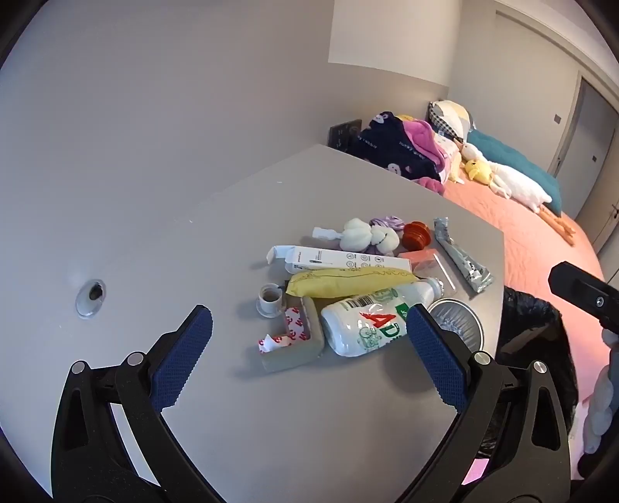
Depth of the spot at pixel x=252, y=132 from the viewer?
Roughly 38.5 centimetres.
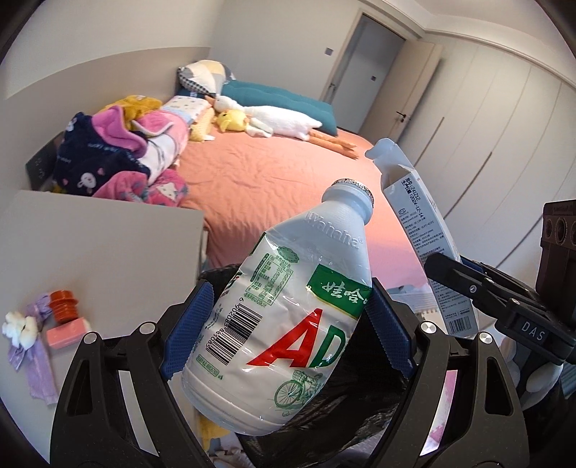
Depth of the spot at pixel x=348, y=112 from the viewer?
Roughly 371.9 centimetres.
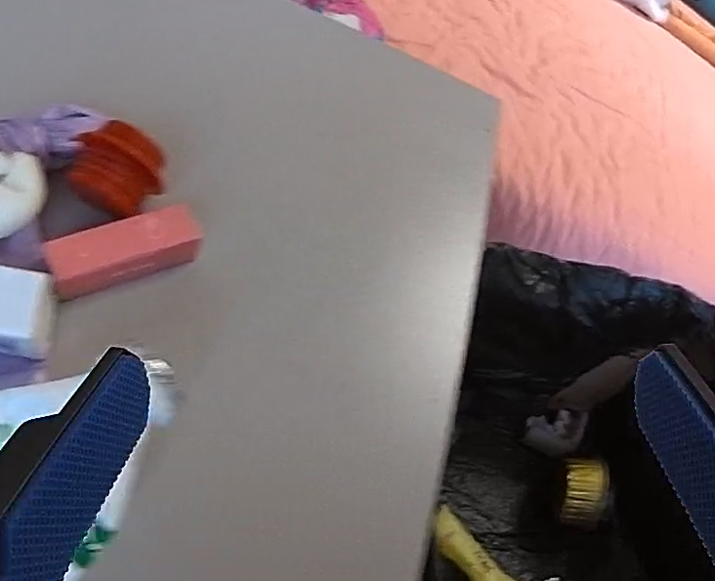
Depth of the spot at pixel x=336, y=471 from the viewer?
Roughly 23.9 centimetres.
